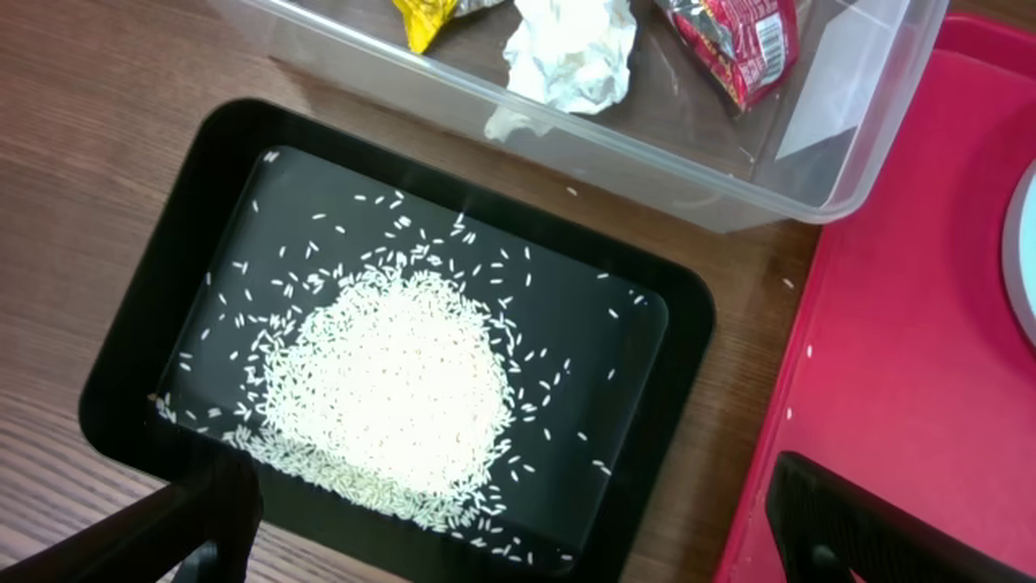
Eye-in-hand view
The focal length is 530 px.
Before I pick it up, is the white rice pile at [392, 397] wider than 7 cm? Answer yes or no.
yes
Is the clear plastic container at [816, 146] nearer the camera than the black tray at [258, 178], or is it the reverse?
Closer: the clear plastic container
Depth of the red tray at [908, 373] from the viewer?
About 29.2 cm.
